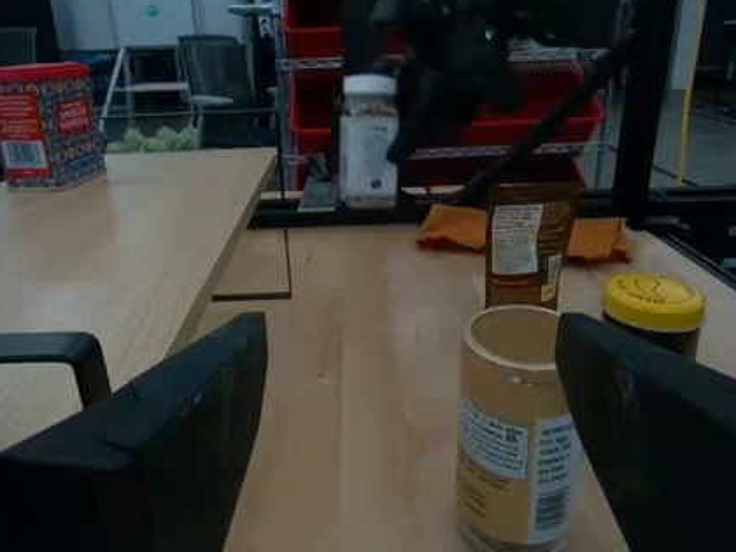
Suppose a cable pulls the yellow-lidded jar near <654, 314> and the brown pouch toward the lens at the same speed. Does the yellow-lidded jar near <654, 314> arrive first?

Yes.

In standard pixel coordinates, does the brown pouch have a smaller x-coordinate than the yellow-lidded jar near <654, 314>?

Yes.

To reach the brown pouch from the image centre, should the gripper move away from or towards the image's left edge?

Away from.

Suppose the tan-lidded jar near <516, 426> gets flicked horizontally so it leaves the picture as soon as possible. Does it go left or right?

Right.

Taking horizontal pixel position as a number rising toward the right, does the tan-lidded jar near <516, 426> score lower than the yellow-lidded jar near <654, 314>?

Yes.

